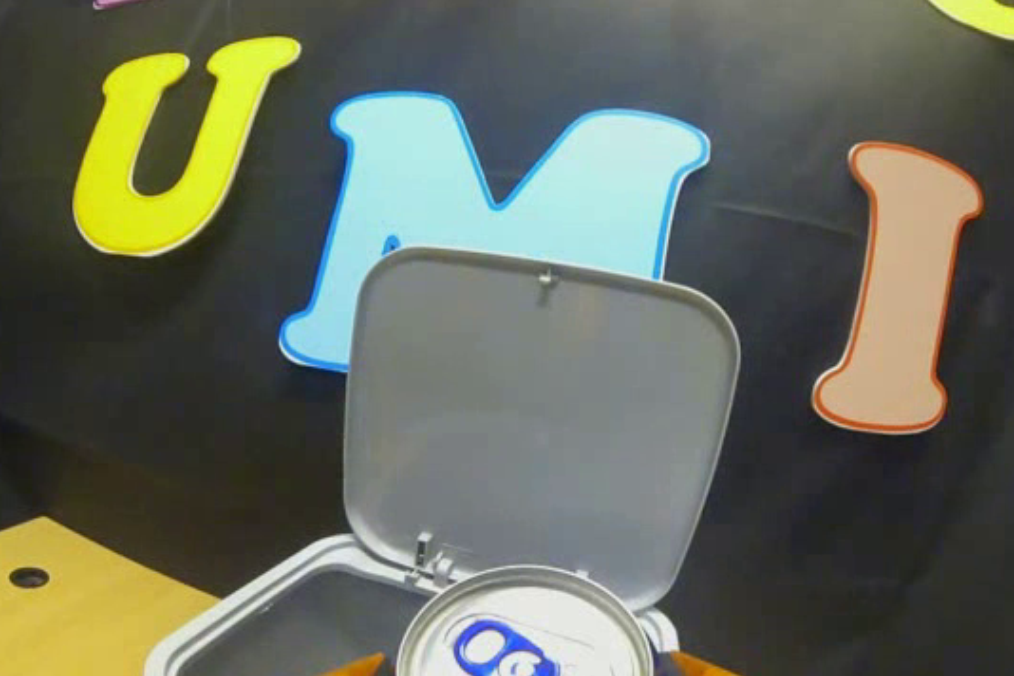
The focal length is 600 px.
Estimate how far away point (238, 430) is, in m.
0.565
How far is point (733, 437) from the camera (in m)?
0.499
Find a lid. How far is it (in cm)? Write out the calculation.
Location: (540, 371)
Edges: (348, 386), (715, 458)
Size in the image = √((715 − 348)² + (458 − 386)²) = 374 px
Physical size ≈ 19.2 cm
Depth = focal length × physical size / size in the image = 600 × 19.2 / 374 = 30.8 cm
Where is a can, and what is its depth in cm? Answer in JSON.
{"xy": [523, 669], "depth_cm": 12.6}
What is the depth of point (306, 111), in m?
0.506
